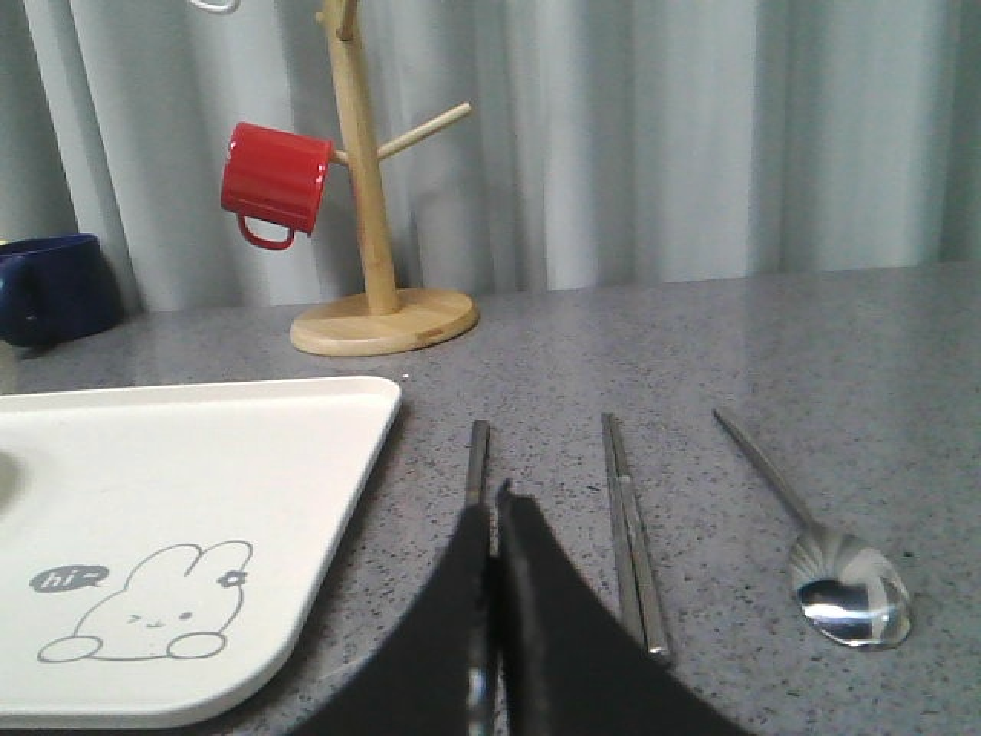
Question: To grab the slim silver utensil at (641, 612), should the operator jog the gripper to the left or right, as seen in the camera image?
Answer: right

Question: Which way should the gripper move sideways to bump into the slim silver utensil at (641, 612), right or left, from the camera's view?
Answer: right

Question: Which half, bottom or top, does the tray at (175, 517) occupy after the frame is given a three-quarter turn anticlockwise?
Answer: top

